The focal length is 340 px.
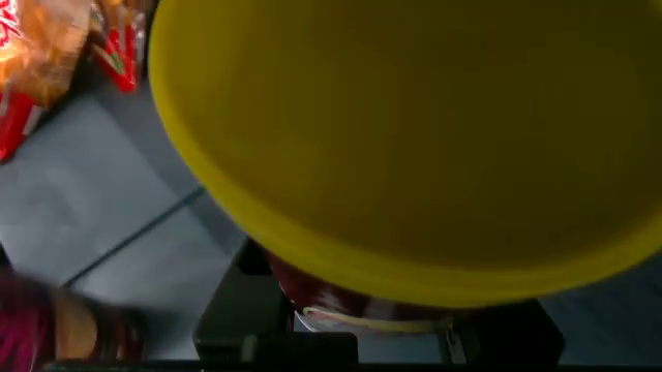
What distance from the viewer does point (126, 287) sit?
0.277 meters

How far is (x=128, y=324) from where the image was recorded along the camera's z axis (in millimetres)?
250

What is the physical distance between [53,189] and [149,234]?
11.0 centimetres

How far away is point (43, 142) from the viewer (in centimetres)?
34.7

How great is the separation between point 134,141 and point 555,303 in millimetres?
401

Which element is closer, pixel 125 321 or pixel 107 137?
pixel 125 321

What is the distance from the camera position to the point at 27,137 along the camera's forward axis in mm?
348

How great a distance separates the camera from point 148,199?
31.8 centimetres

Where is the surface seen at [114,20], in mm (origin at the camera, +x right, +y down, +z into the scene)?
(-212, -165, 331)

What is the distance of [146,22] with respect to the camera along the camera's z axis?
341mm

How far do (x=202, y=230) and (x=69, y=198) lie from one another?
132mm

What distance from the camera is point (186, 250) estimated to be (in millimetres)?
294

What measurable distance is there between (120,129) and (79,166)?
0.177ft

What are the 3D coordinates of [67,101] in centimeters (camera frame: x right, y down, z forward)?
(-29.0, -9.6, 37.4)

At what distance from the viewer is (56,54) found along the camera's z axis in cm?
31.9

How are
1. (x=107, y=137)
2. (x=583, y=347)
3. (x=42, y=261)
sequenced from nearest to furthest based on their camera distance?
(x=583, y=347) < (x=42, y=261) < (x=107, y=137)

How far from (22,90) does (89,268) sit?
0.190 m

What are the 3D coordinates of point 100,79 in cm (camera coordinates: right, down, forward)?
(-26.6, -12.7, 39.2)

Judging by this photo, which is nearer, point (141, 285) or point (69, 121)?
point (141, 285)

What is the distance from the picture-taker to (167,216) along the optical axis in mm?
310

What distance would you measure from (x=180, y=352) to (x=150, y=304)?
1.88 inches

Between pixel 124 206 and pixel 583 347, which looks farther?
pixel 124 206

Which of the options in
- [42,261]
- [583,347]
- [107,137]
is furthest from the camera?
[107,137]
